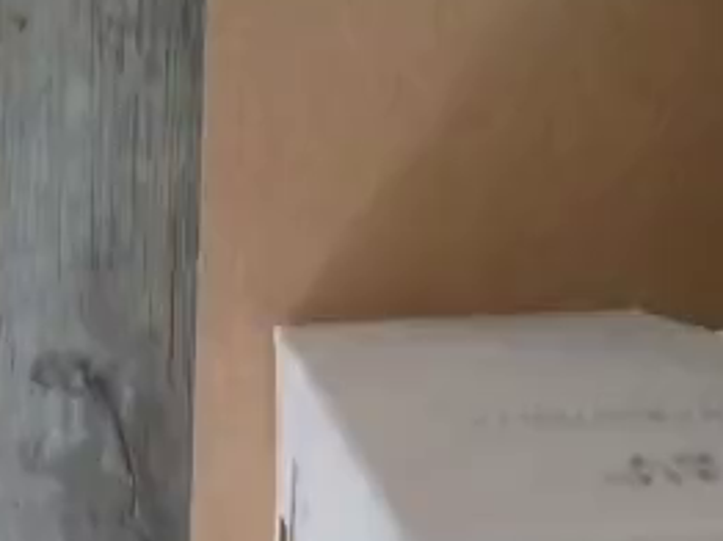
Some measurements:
Looking at this photo, what's the depth of the spot at (299, 128)? -> Approximately 289 mm.
What's the as-the-crow-flies distance from the spot at (602, 269) to the spot at (6, 506)? -> Approximately 144 mm.
closest to cam between the spot at (484, 271) and the spot at (166, 531)? -> The spot at (484, 271).
Compute the depth of the spot at (602, 269) in camera coordinates. -> Approximately 294 mm.
i need the depth for the spot at (6, 506) -> Approximately 358 mm.
The spot at (407, 258): more than 700 mm from the lens or not? -> Nope.
How far does the camera sit from the spot at (696, 194)? -> Approximately 294 mm.
If you stretched a string from the spot at (407, 258) straight to the spot at (166, 531), how long would it be? -> Approximately 105 mm.
